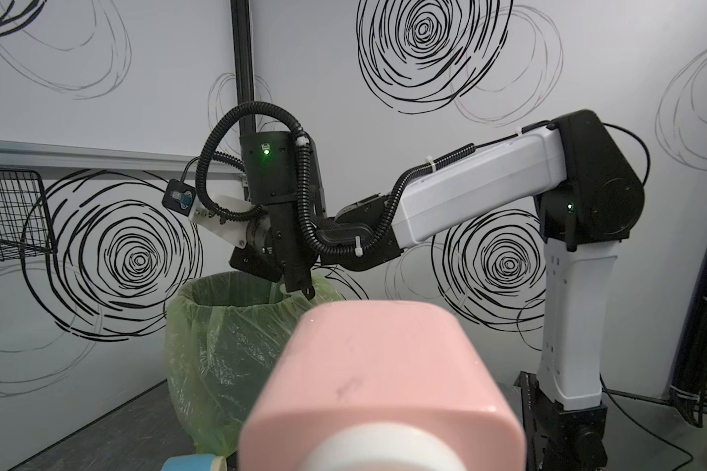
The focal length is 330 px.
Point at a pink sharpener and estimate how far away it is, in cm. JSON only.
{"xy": [384, 421], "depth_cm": 6.5}
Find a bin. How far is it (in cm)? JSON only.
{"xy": [214, 355], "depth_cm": 38.6}
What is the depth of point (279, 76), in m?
0.82
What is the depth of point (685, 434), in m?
0.59
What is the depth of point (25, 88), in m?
0.48
